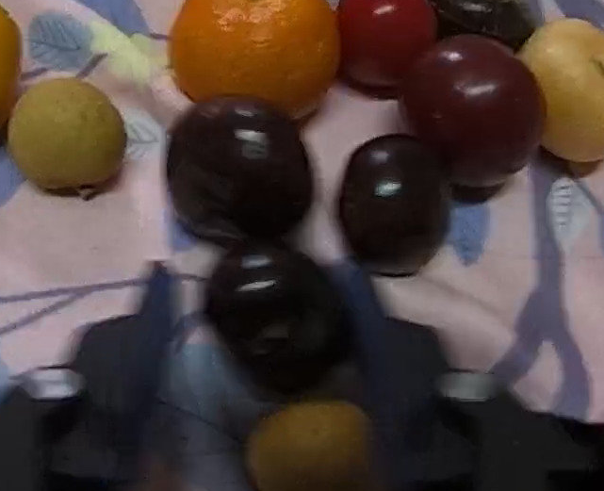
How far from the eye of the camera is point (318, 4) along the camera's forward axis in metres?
0.138

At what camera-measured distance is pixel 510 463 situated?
7.0 centimetres

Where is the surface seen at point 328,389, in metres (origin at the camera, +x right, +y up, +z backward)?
(0.006, -0.031, -0.121)

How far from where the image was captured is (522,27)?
0.164 m

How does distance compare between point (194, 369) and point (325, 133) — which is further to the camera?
point (325, 133)

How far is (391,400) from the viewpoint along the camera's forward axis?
0.086 metres

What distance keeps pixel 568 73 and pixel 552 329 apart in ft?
0.231

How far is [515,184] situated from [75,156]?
12.0 cm

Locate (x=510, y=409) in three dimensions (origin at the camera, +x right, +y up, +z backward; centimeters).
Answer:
(3.1, -2.5, -8.0)

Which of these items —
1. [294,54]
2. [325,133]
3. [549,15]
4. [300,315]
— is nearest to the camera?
[300,315]

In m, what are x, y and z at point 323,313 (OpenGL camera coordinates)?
(0.004, -0.013, -0.113)

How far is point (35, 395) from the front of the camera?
0.077 m

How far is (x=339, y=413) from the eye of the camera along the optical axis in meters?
0.108

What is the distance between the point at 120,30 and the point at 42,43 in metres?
0.024

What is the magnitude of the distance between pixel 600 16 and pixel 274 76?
0.161 metres

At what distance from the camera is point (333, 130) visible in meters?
0.158

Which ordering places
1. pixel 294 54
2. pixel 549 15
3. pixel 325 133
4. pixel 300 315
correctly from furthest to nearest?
pixel 549 15 > pixel 325 133 > pixel 294 54 > pixel 300 315

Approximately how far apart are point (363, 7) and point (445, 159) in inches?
1.89

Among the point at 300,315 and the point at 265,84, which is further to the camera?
the point at 265,84

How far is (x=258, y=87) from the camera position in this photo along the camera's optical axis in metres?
0.133

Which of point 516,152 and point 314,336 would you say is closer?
point 314,336

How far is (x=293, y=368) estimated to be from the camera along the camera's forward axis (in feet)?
0.372
